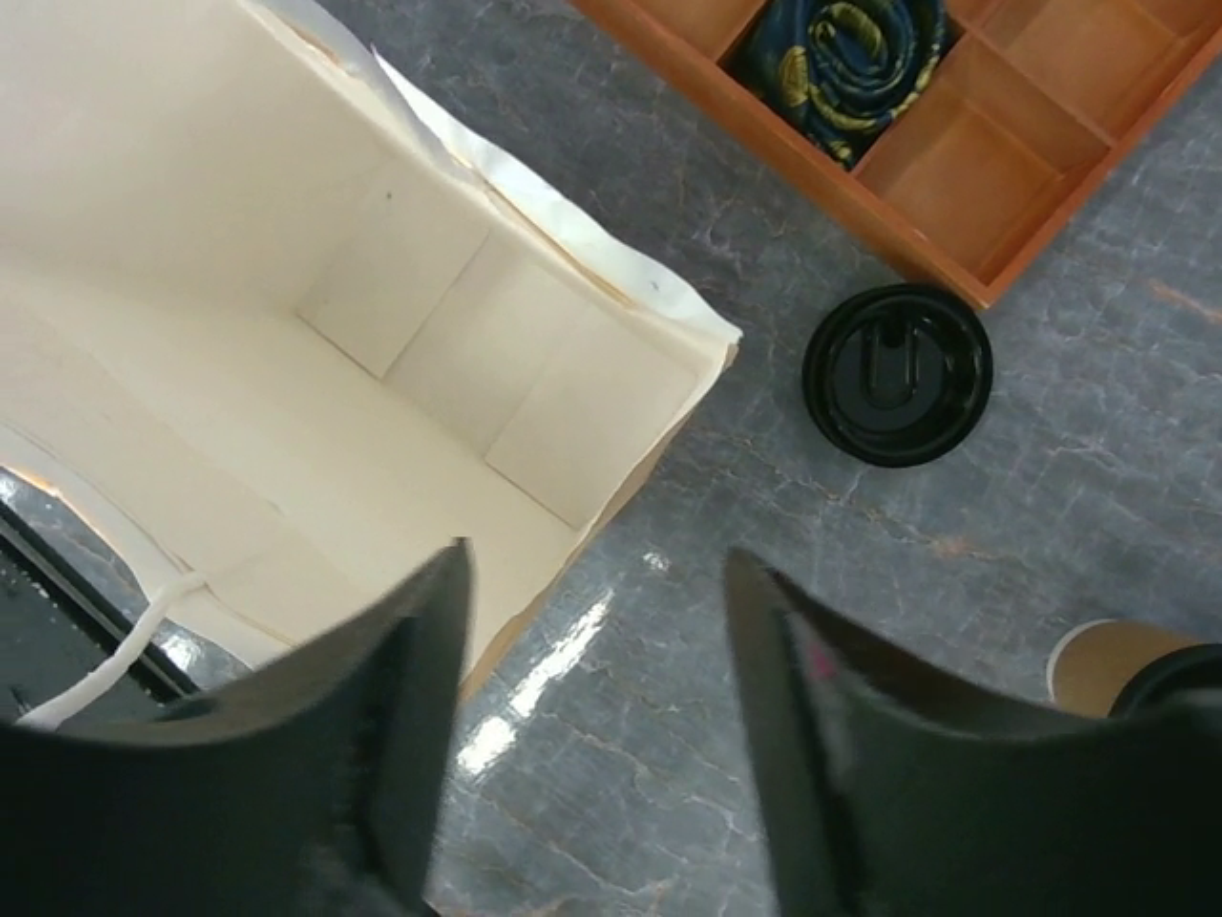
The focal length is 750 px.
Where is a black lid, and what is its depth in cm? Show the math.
Position in the image: (898, 371)
Edges: (802, 376), (991, 376)
Size in the image = 991 − 802 = 189 px
Physical size ≈ 9.1 cm
Distance = focal length × physical size ÷ size in the image = 750 × 9.1 ÷ 189 = 36.1 cm
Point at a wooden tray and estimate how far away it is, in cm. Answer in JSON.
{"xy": [1045, 90], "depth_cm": 33.7}
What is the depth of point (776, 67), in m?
0.345
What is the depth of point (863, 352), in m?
0.377
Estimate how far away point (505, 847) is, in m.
0.444
